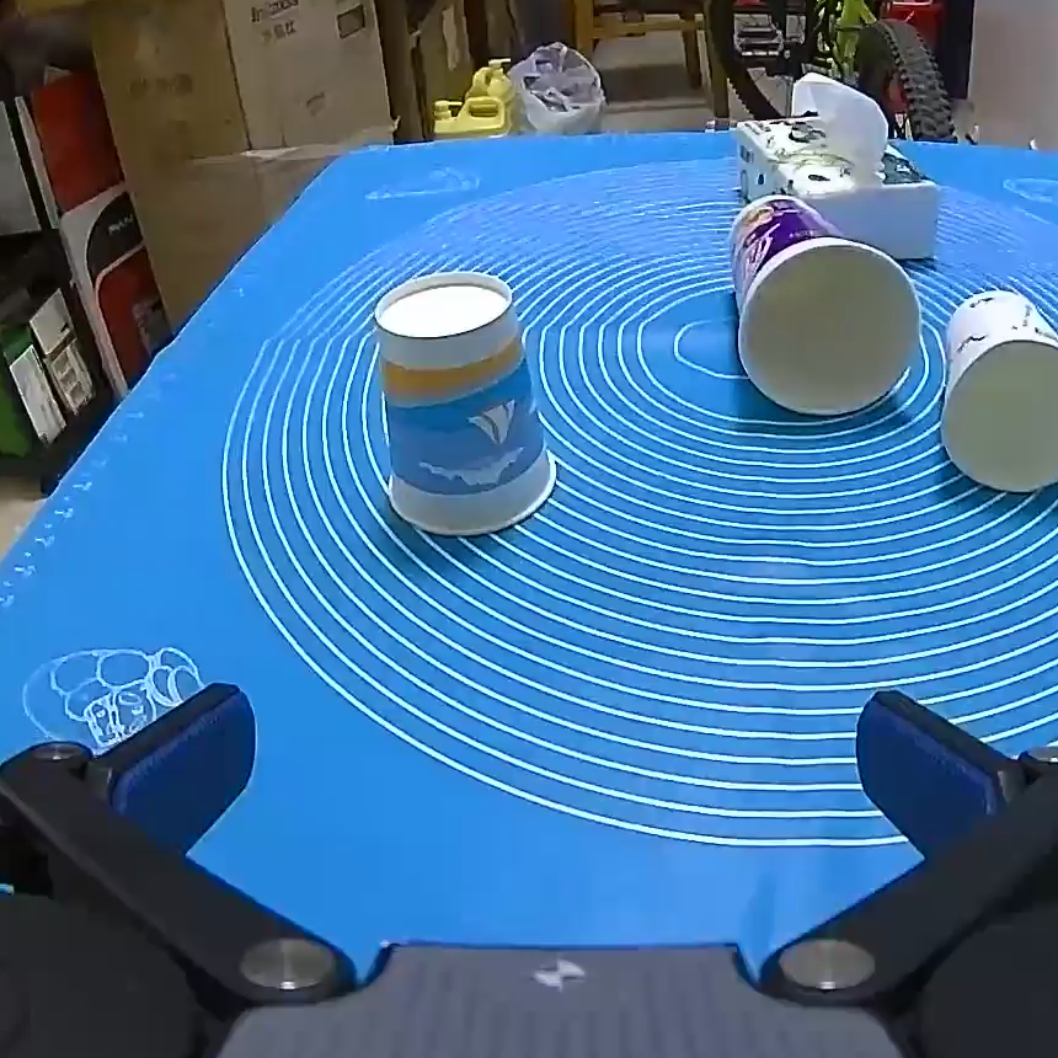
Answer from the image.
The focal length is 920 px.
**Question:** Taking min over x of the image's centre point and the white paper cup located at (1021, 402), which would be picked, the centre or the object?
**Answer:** the centre

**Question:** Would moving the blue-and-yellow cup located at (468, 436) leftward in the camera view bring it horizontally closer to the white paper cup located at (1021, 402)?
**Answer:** no

